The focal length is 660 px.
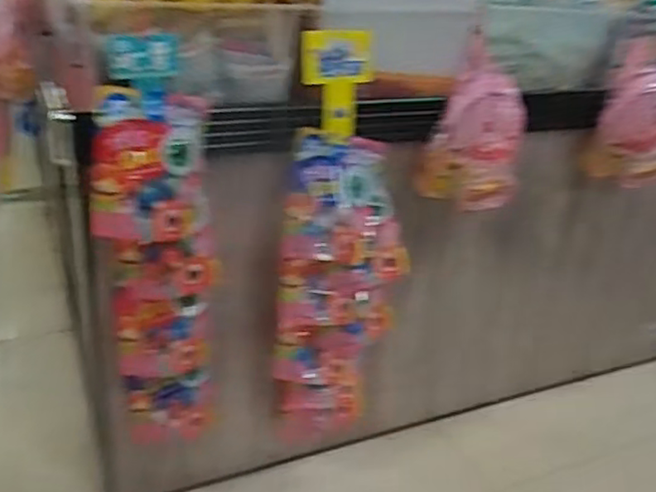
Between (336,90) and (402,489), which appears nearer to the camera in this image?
(336,90)

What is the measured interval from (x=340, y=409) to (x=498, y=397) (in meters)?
0.447

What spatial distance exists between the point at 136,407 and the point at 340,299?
0.374 m

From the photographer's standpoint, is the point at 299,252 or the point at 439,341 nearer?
the point at 299,252

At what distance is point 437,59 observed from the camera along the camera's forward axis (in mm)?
1027

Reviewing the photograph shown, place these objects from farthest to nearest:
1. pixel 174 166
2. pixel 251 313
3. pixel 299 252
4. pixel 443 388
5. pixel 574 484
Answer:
pixel 443 388 → pixel 574 484 → pixel 251 313 → pixel 299 252 → pixel 174 166

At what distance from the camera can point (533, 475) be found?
1299 mm

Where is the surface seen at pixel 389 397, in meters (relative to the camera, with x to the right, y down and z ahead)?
(0.126, 0.311, 1.351)

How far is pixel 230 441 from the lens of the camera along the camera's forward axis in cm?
121.6

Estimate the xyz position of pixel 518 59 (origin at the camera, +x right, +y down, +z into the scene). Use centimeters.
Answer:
(33.5, -32.7, 115.8)

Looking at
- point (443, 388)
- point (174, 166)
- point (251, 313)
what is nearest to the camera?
point (174, 166)

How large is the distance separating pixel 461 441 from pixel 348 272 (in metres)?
0.591

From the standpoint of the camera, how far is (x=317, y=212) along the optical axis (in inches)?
37.70

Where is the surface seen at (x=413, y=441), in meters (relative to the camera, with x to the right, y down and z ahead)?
(0.179, 0.408, 1.381)

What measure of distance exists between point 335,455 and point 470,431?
0.955 feet

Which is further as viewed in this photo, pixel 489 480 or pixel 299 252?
pixel 489 480

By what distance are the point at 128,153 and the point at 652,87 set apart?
2.795ft

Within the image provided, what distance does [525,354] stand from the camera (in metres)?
1.381

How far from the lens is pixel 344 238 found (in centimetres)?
98.5

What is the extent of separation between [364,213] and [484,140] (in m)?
0.218

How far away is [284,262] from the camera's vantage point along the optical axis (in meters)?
0.979

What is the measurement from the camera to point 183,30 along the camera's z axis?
2.862ft

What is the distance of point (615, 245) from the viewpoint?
1.385m
